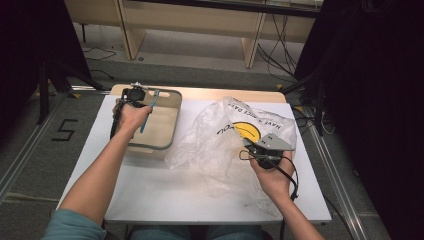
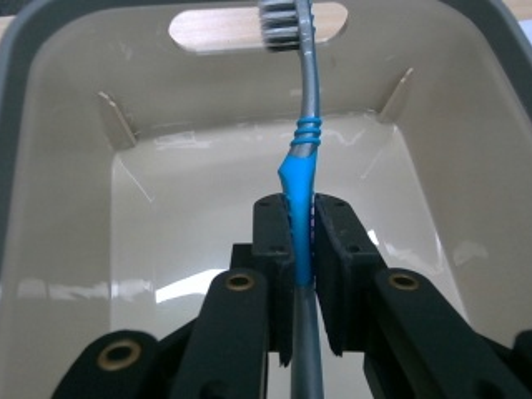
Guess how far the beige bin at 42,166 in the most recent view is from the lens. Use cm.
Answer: 13.4
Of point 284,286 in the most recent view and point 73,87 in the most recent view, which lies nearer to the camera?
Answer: point 284,286 in the most recent view
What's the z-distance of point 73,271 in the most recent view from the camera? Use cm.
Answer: 14.8
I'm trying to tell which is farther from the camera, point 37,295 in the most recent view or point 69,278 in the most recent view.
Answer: point 69,278 in the most recent view
